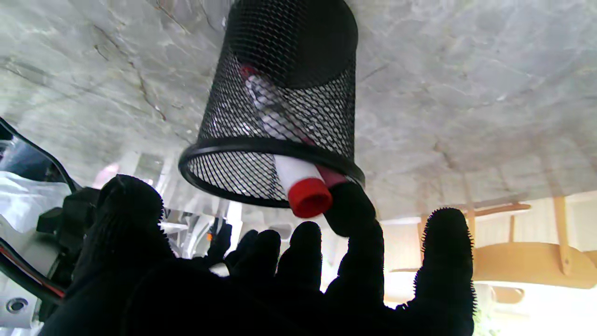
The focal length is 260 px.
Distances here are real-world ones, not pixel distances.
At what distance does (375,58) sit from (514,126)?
0.487ft

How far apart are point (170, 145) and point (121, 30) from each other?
185 millimetres

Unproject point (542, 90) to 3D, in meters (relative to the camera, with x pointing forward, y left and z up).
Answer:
(0.175, -0.176, 0.056)

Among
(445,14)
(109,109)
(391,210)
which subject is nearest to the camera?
(445,14)

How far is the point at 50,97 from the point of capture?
0.259 meters

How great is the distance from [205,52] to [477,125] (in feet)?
0.761

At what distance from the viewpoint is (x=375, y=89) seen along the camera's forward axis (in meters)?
0.195

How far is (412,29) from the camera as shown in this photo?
0.145 meters

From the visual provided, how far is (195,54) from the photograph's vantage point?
183mm

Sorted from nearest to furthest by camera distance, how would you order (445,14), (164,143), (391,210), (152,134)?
(445,14) → (152,134) → (164,143) → (391,210)

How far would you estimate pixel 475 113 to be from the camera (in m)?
0.206

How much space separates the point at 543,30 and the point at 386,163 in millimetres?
192

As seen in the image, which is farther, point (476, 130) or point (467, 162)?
point (467, 162)

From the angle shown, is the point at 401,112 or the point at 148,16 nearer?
the point at 148,16

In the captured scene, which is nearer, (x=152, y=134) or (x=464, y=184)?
(x=152, y=134)

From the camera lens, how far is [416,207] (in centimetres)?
48.0

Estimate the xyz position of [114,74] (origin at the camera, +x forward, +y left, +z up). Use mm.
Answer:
(215, 151, 82)

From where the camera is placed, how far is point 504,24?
0.135 metres

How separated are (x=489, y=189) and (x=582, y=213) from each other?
10.6 centimetres

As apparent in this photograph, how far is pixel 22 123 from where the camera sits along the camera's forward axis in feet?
1.072

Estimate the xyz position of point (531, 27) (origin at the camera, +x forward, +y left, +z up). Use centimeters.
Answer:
(13.5, -13.0, 7.8)

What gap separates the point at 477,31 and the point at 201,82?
0.192 metres

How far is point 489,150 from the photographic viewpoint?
0.258 m
